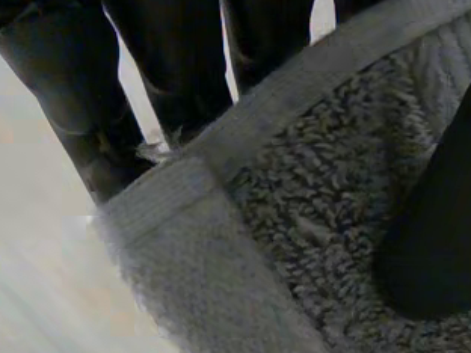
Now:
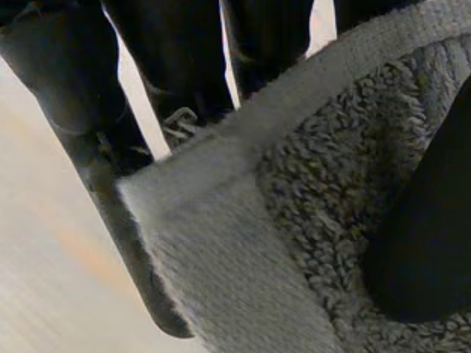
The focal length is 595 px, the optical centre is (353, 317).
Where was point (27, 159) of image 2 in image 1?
out of view
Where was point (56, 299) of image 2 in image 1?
out of view
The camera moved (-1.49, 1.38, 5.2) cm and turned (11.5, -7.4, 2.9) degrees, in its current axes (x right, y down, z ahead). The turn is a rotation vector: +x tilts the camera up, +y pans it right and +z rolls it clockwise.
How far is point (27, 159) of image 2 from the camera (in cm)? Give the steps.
In image 1: out of view, so can't triangulate
Estimated depth ≈ 52.4 cm
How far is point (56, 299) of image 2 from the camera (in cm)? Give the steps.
In image 1: out of view, so can't triangulate
Estimated depth ≈ 50.5 cm
